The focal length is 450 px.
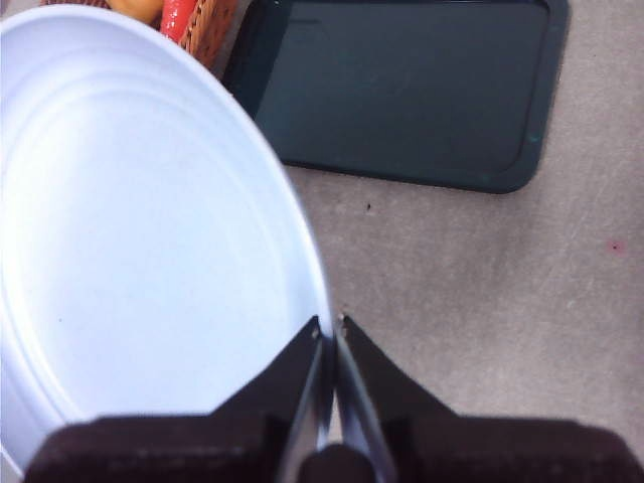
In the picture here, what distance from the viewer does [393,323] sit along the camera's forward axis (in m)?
0.309

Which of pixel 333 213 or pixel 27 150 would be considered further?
pixel 333 213

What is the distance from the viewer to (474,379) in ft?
0.932

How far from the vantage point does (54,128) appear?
16.7cm

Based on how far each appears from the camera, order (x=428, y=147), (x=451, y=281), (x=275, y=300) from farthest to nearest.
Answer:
1. (x=428, y=147)
2. (x=451, y=281)
3. (x=275, y=300)

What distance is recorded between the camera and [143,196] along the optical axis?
0.529ft

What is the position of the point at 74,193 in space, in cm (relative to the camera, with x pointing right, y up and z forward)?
(-9.6, 1.7, 17.2)

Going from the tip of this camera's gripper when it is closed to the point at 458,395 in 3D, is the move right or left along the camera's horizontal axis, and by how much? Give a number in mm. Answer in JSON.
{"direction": "right", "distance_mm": 79}

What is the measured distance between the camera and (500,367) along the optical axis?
282 millimetres

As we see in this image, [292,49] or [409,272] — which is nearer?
[409,272]

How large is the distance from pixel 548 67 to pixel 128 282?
0.306 metres

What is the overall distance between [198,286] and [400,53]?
11.01 inches

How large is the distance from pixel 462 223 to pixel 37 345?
253 millimetres

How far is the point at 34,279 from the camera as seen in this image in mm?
187

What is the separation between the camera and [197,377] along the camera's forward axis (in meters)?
0.168

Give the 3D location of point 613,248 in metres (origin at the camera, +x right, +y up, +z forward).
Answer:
(0.175, -0.005, 0.282)

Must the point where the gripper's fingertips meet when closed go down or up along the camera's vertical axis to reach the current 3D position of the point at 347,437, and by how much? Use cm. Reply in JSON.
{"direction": "down", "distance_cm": 1.7}

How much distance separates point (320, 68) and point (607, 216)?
243mm

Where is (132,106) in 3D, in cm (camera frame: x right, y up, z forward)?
(-6.6, 4.5, 15.3)

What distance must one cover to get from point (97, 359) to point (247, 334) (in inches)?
2.85

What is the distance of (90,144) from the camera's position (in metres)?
0.164

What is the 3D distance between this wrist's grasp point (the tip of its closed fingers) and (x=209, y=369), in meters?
0.064

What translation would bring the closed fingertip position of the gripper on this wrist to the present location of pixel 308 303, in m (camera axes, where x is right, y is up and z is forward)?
(-0.008, 0.010, 0.019)

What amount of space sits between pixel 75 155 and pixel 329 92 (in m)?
0.243

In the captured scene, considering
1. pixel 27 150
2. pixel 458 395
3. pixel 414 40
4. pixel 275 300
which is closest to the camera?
pixel 275 300

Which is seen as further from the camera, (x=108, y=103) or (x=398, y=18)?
(x=398, y=18)

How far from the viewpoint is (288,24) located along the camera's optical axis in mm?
407
